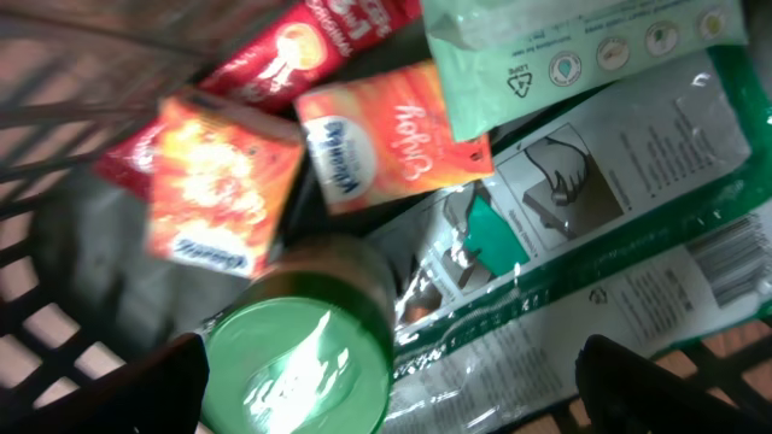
Before grasping, the arm should get the printed barcode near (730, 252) into the image centre. Should the camera yaw left or right? Answer: right
For a person standing opposite the camera and facing it, which side of the long red coffee packet near (328, 29) is the printed barcode on from their point of view, right or left? Answer: left
A graduated filter darkens the photo progressively toward its top edge. Which of the long red coffee packet near (328, 29) or the printed barcode gets darkened more? Answer: the long red coffee packet
